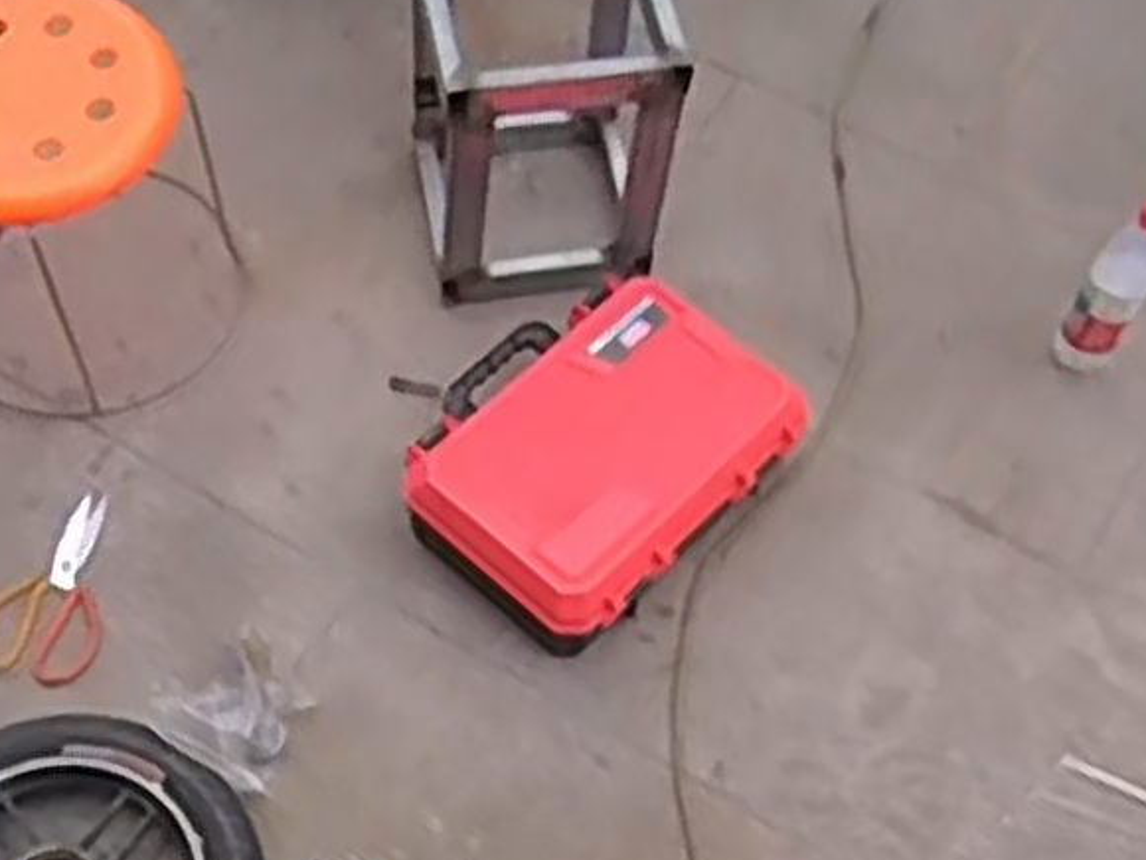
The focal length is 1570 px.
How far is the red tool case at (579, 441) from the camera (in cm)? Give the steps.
Endpoints: (465, 571), (719, 325)
True size: about 35.9 cm
Size in pixels = sqrt((719 - 465)^2 + (571 - 325)^2) = 354 px
Distance = focal length * true size / size in pixels = 1570 * 35.9 / 354 = 159.2 cm
